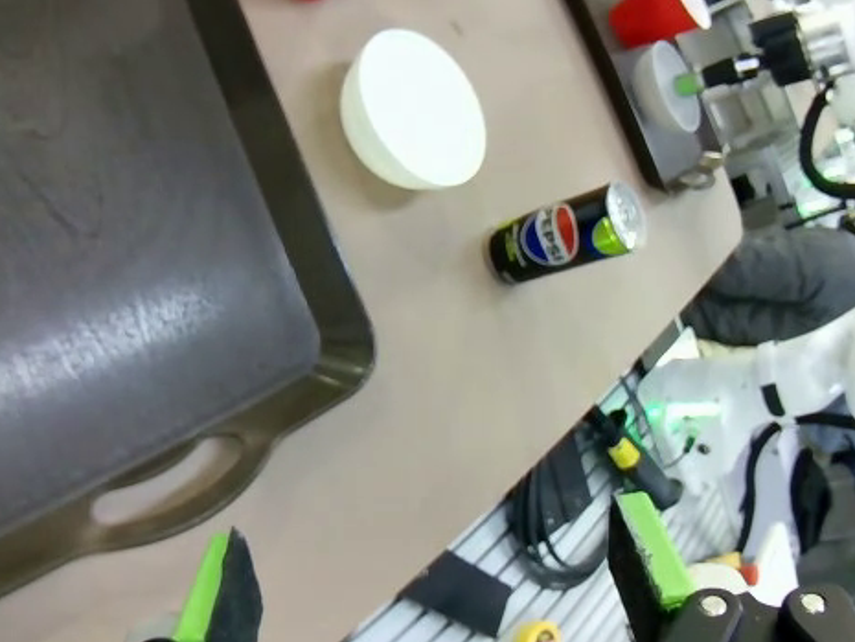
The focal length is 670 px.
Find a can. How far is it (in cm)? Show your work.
Location: (596, 225)
Edge pixels: (555, 205), (576, 265)
Apparent size = √((576 - 555)² + (265 - 205)²) = 64 px
Physical size ≈ 4.5 cm
Distance from the camera = focal length · physical size / apparent size = 670 · 4.5 / 64 = 47.1 cm
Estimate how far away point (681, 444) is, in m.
0.884
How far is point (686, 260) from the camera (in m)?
0.755
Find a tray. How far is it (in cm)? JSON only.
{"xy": [81, 278], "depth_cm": 30.0}
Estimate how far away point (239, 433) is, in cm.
33.9
